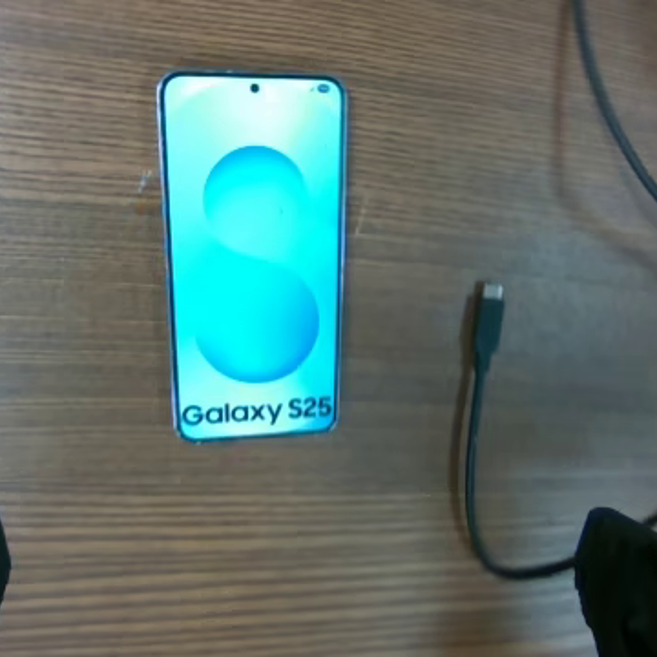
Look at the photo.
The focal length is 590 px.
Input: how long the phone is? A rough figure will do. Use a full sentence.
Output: The estimated length of the phone is 14 cm.
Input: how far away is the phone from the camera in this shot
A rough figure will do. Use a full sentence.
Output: The distance from the camera to the phone is 22 cm.
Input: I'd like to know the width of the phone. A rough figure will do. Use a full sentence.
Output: The width across the phone works out to 7 cm.
